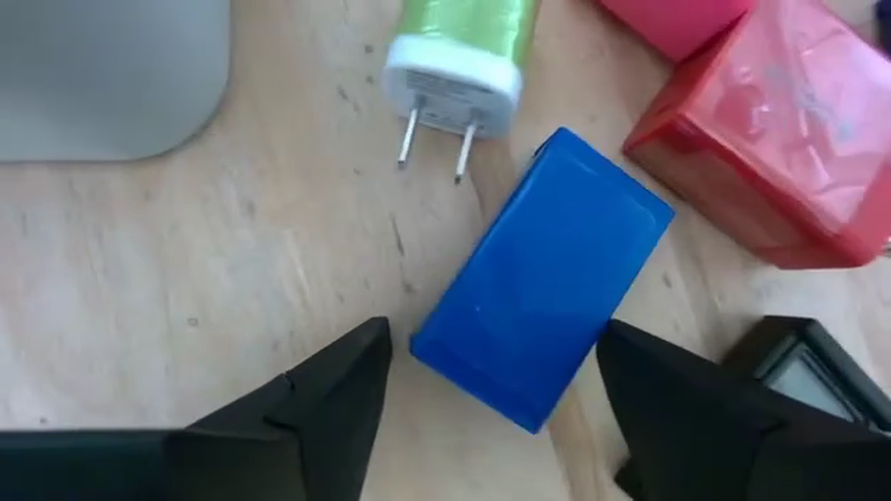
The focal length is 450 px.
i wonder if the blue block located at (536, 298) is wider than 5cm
no
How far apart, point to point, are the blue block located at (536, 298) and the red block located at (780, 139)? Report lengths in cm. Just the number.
6.1
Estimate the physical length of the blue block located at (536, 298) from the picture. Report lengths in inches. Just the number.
2.3
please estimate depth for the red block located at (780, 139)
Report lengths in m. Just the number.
0.093
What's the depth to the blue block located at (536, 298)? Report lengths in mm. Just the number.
93
